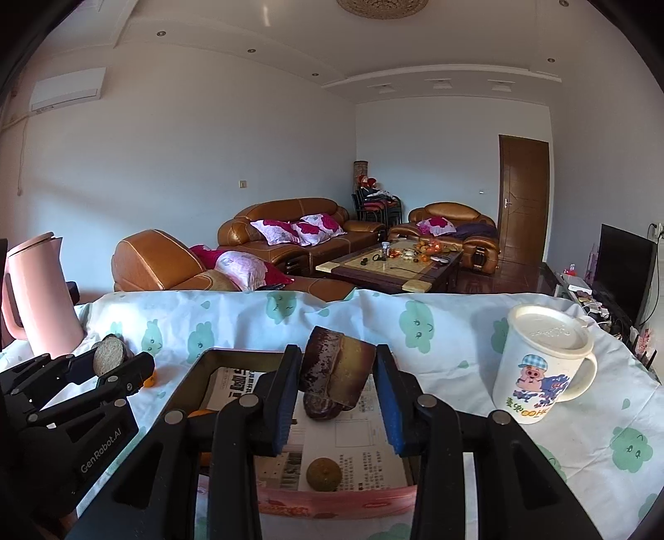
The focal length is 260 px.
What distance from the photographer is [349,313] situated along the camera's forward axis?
30.4 cm

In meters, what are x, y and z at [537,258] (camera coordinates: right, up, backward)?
(3.374, 0.461, -3.245)

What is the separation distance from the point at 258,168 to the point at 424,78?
2821 mm

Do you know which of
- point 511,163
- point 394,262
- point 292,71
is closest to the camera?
point 394,262

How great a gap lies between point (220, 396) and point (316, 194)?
3812mm

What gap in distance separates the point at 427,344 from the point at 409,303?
0.056m

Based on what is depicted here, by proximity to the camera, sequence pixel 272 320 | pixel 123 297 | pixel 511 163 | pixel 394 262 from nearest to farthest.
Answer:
pixel 272 320
pixel 123 297
pixel 394 262
pixel 511 163

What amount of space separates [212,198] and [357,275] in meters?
1.870

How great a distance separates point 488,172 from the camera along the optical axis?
3299 mm

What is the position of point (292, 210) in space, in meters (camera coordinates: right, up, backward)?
(-0.523, 0.934, -3.040)

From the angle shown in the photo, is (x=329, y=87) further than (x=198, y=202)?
Yes

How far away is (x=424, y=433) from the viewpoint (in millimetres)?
63

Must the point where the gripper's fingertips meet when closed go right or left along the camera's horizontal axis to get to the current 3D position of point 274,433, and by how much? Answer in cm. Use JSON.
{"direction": "left", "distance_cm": 1.9}

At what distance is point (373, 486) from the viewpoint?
146mm

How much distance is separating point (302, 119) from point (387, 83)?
1535mm

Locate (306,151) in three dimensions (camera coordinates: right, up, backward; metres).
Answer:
(-0.420, 1.986, -3.376)

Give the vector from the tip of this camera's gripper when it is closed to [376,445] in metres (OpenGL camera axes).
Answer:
(0.034, -0.099, -0.056)

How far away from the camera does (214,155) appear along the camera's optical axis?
2.271m

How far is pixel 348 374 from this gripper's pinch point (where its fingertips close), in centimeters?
2.6

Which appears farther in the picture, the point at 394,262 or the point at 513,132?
the point at 513,132

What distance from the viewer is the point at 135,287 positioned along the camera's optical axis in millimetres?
1164

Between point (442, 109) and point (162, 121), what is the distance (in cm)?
412.6

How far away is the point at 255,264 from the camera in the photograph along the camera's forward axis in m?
1.413

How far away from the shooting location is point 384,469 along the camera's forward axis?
16.0 centimetres

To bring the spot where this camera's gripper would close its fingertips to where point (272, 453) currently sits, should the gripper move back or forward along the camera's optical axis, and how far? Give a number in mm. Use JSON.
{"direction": "back", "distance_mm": 68}

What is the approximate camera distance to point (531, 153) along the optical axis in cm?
277.2

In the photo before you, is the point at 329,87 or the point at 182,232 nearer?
the point at 182,232
